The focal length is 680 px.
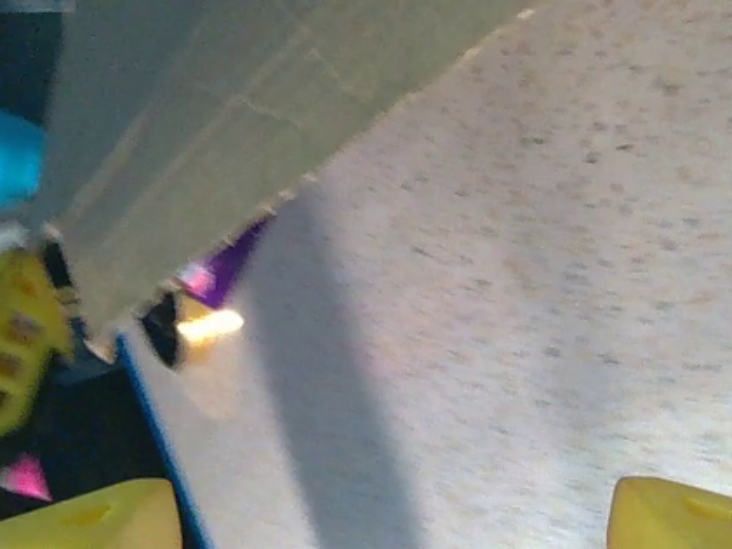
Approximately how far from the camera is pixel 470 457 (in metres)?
0.29

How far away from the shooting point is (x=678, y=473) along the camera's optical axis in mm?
206

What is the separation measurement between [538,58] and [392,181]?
0.306 feet

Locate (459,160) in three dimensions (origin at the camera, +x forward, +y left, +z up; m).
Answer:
(0.251, -0.035, 0.042)

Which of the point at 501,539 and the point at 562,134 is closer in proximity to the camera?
the point at 562,134

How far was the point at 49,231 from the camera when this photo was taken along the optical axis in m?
0.21

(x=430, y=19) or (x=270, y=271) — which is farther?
(x=270, y=271)

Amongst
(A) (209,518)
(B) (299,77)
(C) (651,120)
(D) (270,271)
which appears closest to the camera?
(B) (299,77)

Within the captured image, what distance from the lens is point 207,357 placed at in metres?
0.55

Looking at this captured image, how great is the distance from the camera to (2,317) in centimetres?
21.5

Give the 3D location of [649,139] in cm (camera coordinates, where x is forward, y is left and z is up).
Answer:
(18.6, -7.9, 3.8)

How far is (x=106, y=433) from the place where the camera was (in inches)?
30.90

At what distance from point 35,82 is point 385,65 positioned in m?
0.72

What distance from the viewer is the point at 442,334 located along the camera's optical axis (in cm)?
28.6

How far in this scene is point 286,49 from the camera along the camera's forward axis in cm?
10.6

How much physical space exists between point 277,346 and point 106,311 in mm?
256

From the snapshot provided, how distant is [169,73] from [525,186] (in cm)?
12.8

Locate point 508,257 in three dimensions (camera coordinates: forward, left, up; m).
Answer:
(0.243, -0.051, 0.006)

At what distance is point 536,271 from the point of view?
23.4 centimetres

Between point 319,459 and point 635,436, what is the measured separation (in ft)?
0.79

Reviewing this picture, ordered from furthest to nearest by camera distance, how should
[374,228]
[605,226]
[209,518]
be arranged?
[209,518], [374,228], [605,226]

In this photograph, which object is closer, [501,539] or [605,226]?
[605,226]

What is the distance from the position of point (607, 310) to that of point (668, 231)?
3.4cm
